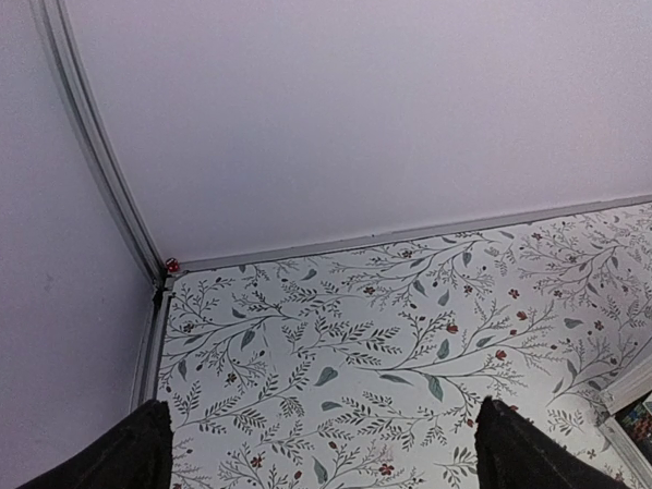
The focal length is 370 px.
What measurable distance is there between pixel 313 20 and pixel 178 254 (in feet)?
1.39

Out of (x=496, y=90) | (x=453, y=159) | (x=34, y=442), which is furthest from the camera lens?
(x=453, y=159)

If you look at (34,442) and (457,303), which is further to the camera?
(457,303)

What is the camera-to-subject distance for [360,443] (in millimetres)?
363

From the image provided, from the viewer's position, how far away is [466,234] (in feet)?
1.92

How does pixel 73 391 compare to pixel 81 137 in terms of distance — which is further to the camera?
pixel 81 137

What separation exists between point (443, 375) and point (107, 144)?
53.0cm

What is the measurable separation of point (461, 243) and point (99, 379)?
1.847ft

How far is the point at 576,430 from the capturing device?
0.33m

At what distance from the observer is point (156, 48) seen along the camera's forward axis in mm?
374

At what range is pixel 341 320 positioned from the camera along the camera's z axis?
48.4cm

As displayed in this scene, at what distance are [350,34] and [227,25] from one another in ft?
0.48

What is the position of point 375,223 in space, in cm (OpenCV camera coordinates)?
(8.1, -3.4, 60.3)

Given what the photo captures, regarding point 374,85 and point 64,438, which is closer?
point 64,438

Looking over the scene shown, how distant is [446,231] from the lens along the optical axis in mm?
595

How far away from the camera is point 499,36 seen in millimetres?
410

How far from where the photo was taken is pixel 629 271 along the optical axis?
1.599 feet

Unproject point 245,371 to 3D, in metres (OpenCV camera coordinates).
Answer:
(-0.099, 0.159, 0.438)

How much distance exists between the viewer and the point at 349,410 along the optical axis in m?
0.39

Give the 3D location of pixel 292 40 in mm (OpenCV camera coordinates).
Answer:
(-39, -243, 397)

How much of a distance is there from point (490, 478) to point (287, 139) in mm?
465

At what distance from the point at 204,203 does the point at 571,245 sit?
1.999 ft

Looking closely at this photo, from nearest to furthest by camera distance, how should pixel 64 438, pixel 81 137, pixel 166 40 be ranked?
1. pixel 64 438
2. pixel 166 40
3. pixel 81 137
